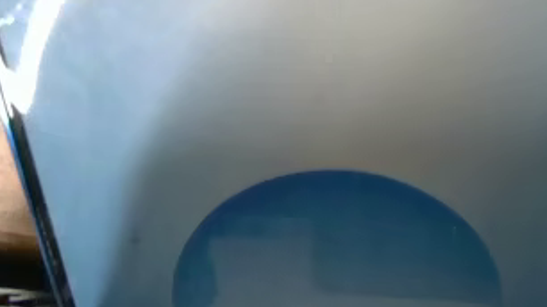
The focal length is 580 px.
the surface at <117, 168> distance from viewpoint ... 3 in
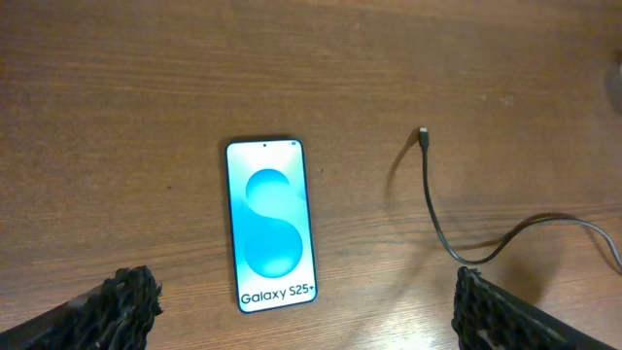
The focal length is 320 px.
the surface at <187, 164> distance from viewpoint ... 11 in
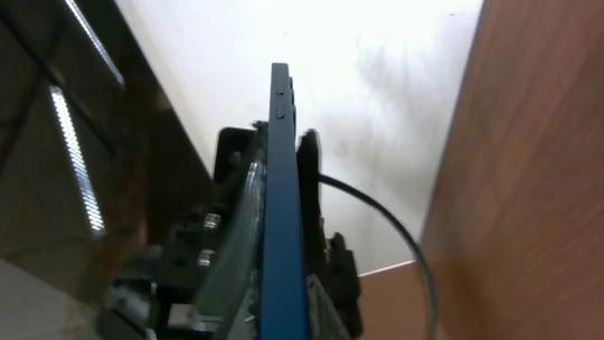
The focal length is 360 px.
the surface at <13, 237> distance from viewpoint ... 57 in
